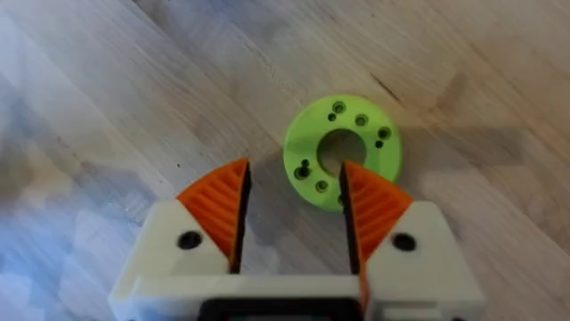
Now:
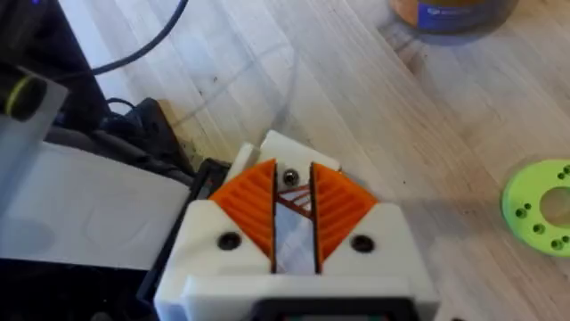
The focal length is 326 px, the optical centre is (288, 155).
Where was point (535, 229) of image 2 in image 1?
[320, 188]
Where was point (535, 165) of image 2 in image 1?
[303, 111]
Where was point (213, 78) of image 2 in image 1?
out of view
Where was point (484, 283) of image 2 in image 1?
[287, 262]
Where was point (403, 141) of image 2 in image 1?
[167, 114]
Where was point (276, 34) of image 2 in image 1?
out of view
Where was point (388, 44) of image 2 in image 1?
out of view
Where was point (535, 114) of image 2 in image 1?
[302, 48]
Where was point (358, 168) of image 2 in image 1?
[124, 161]
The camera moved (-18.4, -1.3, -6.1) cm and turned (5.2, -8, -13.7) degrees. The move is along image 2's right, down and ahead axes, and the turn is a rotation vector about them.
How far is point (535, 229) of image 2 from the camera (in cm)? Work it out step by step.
In image 1: (320, 188)
Lens distortion: small
Without the rotation = (320, 188) rotated by (-5.2, 8, 13.7) degrees = (355, 232)
Disparity in x = 355 − 535 = -180 px
Pixels from centre = 355 − 288 = 67 px
Depth = (focal length × move right − pixels from centre × move ahead) ÷ disparity = (326 × (-18.4) − 67 × (-6.1)) ÷ (-180) = (-5998.4 − (-408.7)) ÷ (-180) = -5589.7 ÷ (-180) = 31.1 cm
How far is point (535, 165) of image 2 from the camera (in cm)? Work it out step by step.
In image 1: (303, 111)
Lens distortion: small
Without the rotation = (303, 111) rotated by (-5.2, 8, 13.7) degrees = (355, 150)
Disparity in x = 355 − 535 = -180 px
Pixels from centre = 355 − 288 = 67 px
Depth = (focal length × move right − pixels from centre × move ahead) ÷ disparity = (326 × (-18.4) − 67 × (-6.1)) ÷ (-180) = (-5998.4 − (-408.7)) ÷ (-180) = -5589.7 ÷ (-180) = 31.1 cm
